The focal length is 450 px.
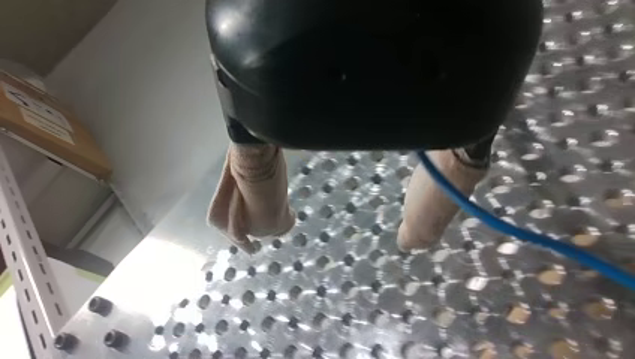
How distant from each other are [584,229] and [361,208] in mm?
98

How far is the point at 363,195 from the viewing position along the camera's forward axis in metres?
0.233

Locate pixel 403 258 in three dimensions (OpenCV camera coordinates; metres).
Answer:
(0.037, 0.030, 0.209)

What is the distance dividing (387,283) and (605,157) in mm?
105

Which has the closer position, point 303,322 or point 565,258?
point 565,258

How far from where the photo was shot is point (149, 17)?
186.1 cm

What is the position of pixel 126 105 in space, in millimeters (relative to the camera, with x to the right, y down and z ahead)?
(-704, -317, 1639)

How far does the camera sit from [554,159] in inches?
7.73

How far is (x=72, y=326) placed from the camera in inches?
11.19

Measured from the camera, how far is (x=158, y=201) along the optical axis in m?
1.358

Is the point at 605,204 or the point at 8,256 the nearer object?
the point at 605,204

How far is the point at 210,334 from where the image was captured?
238 millimetres

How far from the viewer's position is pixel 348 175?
0.795 feet

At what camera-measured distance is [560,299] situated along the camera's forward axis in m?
0.173

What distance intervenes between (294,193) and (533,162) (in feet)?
0.399

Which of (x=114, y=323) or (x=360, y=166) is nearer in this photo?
(x=360, y=166)

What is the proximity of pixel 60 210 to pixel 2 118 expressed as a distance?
0.327 m
